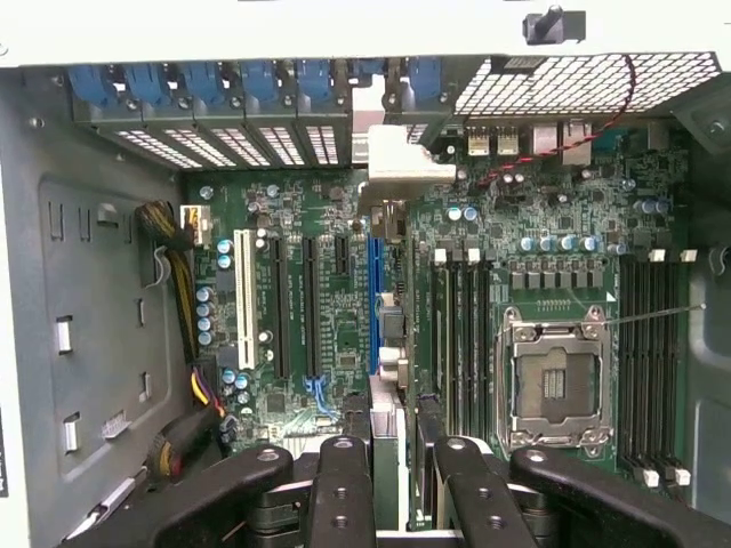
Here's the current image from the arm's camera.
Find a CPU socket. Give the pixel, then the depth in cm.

(x=553, y=384), 29 centimeters

